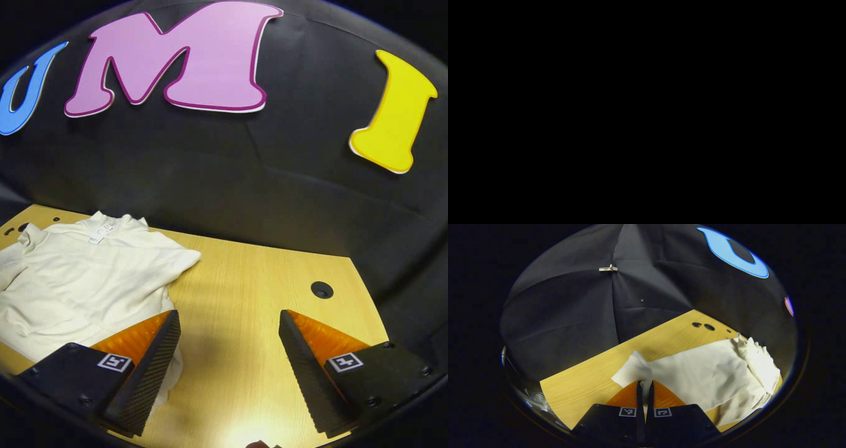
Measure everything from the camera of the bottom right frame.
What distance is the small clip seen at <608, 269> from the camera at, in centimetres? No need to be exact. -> Its depth is about 36 centimetres.
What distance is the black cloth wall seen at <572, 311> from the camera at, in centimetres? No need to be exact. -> Its depth is about 39 centimetres.
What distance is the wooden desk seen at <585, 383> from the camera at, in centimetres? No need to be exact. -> Its depth is about 16 centimetres.
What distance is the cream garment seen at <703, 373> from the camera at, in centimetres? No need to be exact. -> Its depth is about 19 centimetres.
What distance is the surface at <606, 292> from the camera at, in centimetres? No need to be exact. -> Its depth is about 44 centimetres.
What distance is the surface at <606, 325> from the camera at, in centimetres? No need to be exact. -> Its depth is about 53 centimetres.
